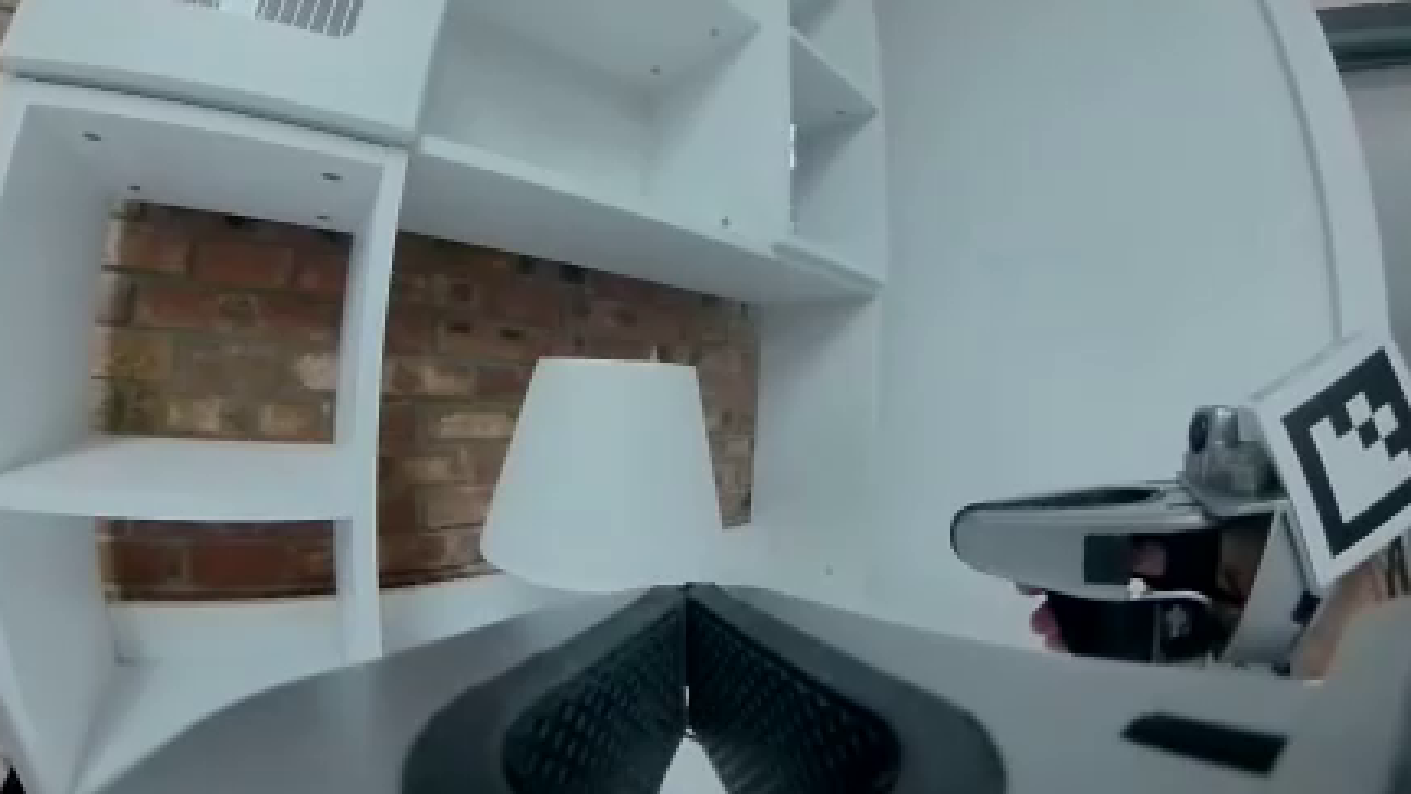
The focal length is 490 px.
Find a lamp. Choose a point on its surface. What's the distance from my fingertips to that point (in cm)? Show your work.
Where the fingertips would meet: at (702, 558), depth ~ 11.0 cm
Lamp: at (602, 504), depth ~ 34.5 cm
Ahead = object depth - fingertip depth = 34.5 - 11.0 = 23.5 cm
Right of the fingertips ~ -5.6 cm
Down from the fingertips ~ 7.2 cm
Distance = sqrt(ahead**2 + right**2 + down**2) = sqrt(23.5**2 + (-5.6)**2 + 7.2**2) = 25.2 cm
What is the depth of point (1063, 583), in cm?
14.3
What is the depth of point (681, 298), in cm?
88.6
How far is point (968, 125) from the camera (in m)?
0.950
